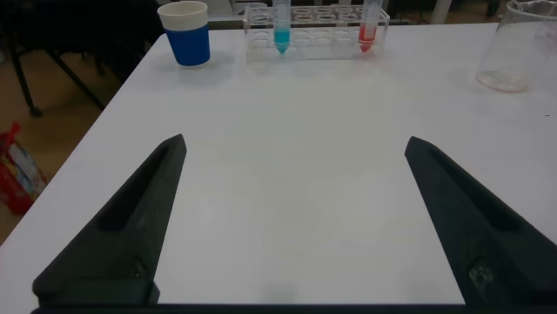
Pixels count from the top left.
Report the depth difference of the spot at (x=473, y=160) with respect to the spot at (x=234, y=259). about 7.8 cm
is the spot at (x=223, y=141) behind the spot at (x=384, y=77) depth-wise no
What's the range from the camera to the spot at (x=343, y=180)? about 29.4 cm
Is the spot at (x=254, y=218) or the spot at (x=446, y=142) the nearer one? the spot at (x=254, y=218)
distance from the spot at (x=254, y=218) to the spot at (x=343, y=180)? about 10.1 cm
